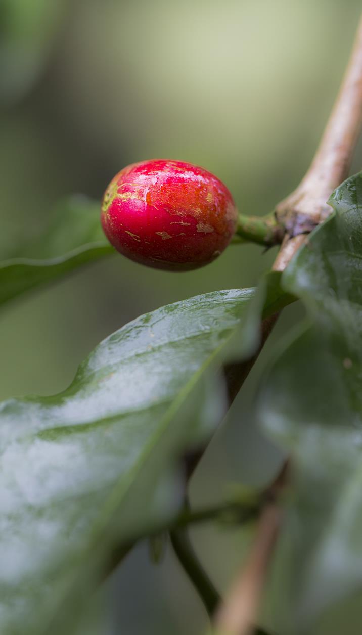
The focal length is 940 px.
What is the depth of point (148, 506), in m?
0.083
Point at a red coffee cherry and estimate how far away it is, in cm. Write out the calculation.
Pixel: (168, 214)
Endpoints: (102, 202), (235, 227)
Size in the image = √((235 - 102)² + (227 - 202)²) = 135 px
Actual size ≈ 1.6 cm
Distance from the camera = focal length × actual size / size in the image = 940 × 1.6 / 135 = 11.1 cm
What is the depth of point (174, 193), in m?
0.110
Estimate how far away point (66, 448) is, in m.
0.094
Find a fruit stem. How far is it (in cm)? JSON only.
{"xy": [259, 230], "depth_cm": 12.4}
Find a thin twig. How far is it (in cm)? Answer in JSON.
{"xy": [194, 569], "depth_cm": 10.0}
